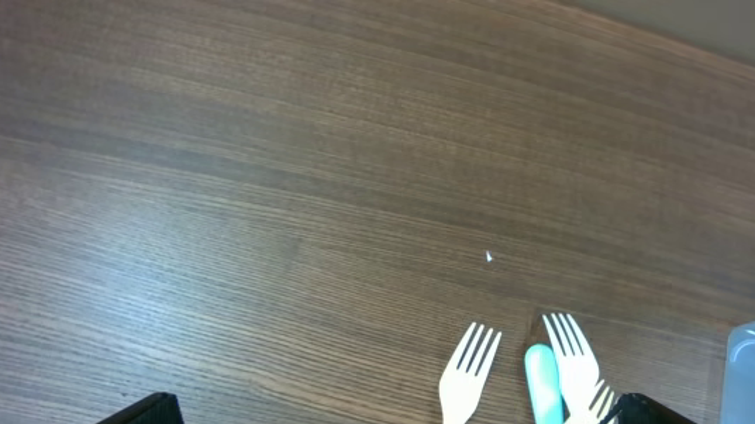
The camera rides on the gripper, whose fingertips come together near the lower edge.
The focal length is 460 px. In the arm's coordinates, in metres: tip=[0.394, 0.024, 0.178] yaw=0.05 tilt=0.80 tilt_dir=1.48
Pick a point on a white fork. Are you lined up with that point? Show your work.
White fork: pixel (465, 373)
Going straight down, the gripper lands at: (355, 414)
Error right in the picture ≈ 0.068 m
Error up in the picture ≈ 0.025 m
Picture right, in the arm's axes = (cos(yaw), sin(yaw)) = (cos(0.05), sin(0.05)) = (0.999, 0.050)
Picture up, in the arm's axes = (-sin(yaw), cos(yaw)) = (-0.050, 0.999)
Move = error right * picture right + error up * picture up = 0.068 * (0.999, 0.050) + 0.025 * (-0.050, 0.999) = (0.067, 0.028) m
Target = tip + move = (0.394, 0.024) + (0.067, 0.028) = (0.461, 0.052) m
Length of the move = sqrt(0.067^2 + 0.028^2) = 0.073 m
Lined up (within 0.02 m)? 0.073 >= 0.02, so no
